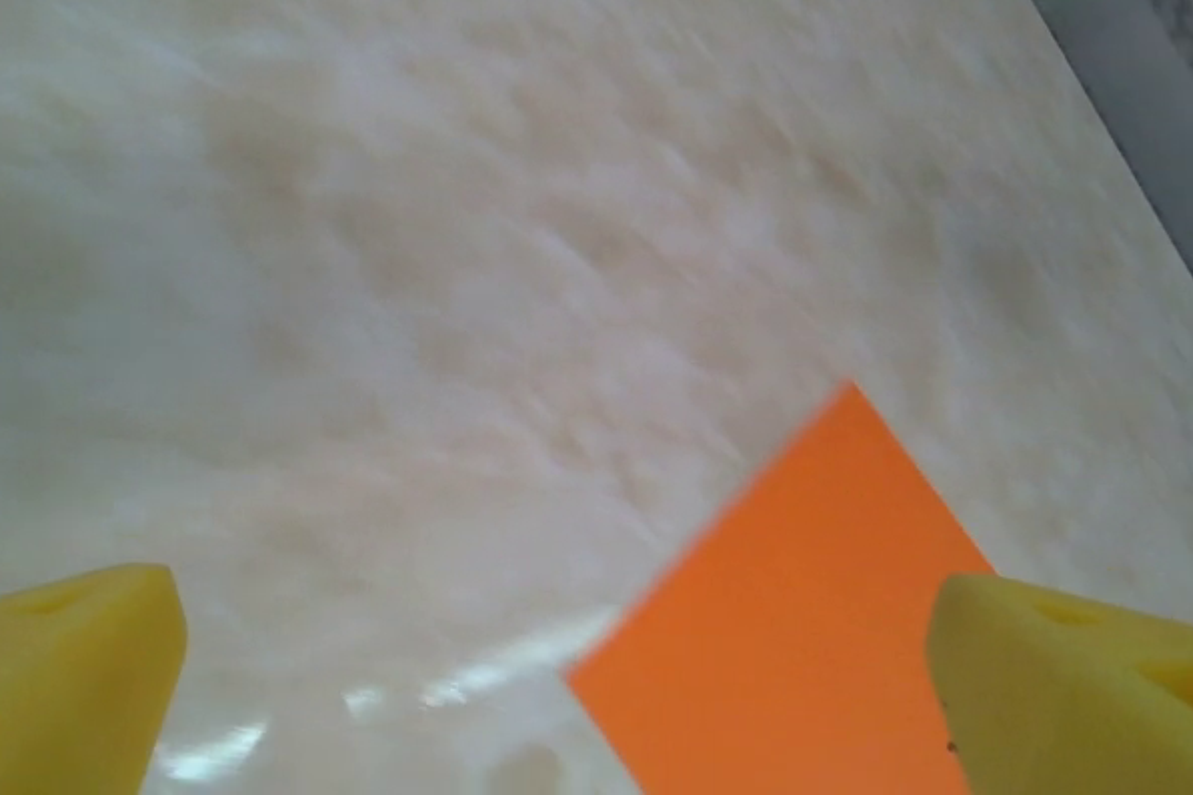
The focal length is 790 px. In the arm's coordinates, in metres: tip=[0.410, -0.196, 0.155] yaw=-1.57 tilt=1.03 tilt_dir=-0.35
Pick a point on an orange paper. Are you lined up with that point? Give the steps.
Orange paper: pixel (765, 673)
Going straight down, the gripper lands at: (277, 670)
Error right in the image ≈ 0.163 m
Error up in the image ≈ 0.005 m
Image right, in the arm's axes = (cos(yaw), sin(yaw)) = (cos(-1.57), sin(-1.57)) = (0.001, -1.000)
Image up, in the arm's axes = (-sin(yaw), cos(yaw)) = (1.000, 0.001)
Move = error right * image right + error up * image up = 0.163 * (0.001, -1.000) + 0.005 * (1.000, 0.001) = (0.005, -0.163) m
Goal = tip + move = (0.410, -0.196) + (0.005, -0.163) = (0.415, -0.359) m
Length of the move = sqrt(0.005^2 + (-0.163)^2) = 0.163 m
Lined up (within 0.02 m)? 0.163 >= 0.02, so no
